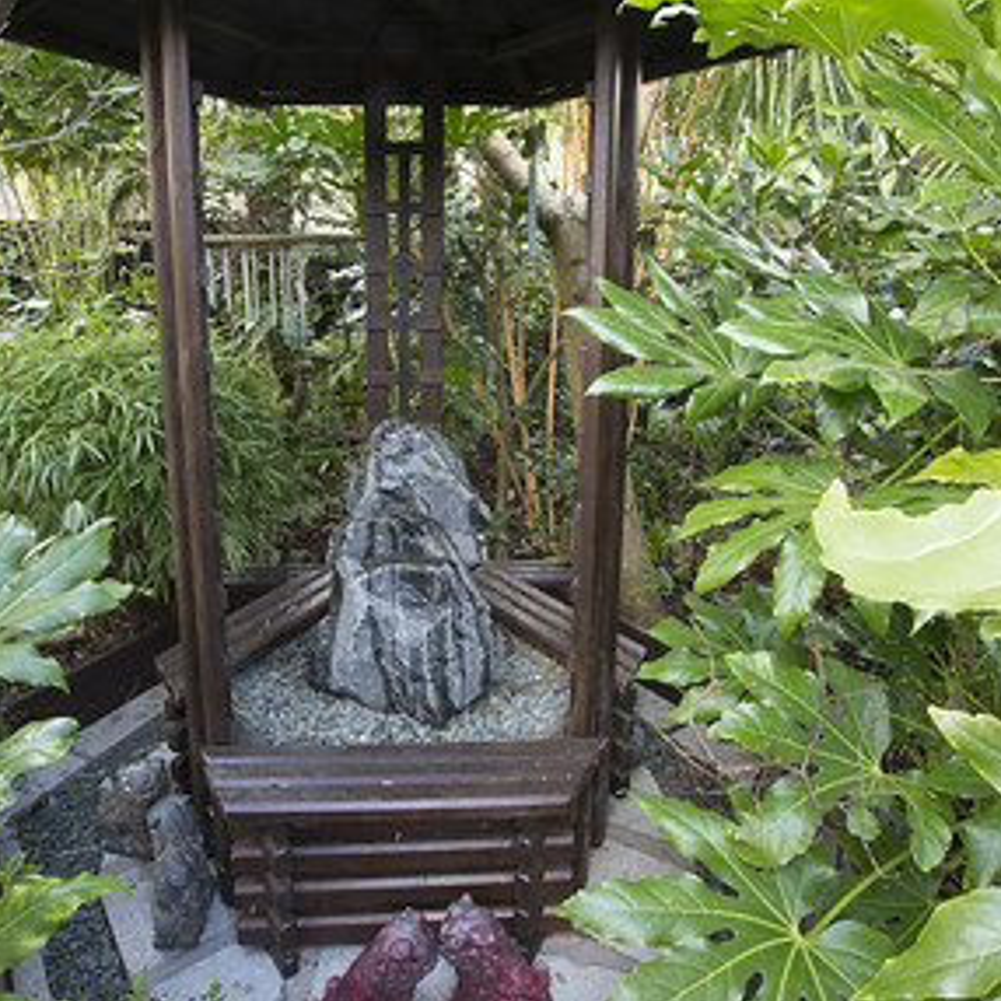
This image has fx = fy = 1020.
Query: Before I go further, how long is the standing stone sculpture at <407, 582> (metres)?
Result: 0.790 m, roughly.
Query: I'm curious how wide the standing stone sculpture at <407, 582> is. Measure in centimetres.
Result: That'd be about 39.1 cm.
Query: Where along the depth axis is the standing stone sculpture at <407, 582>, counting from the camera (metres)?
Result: Estimated at 2.777 m.
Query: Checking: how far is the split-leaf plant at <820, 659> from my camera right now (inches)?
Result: Approximately 55.5 in.
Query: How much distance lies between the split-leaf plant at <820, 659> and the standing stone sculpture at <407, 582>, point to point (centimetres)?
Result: My estimate is 150.0 cm.
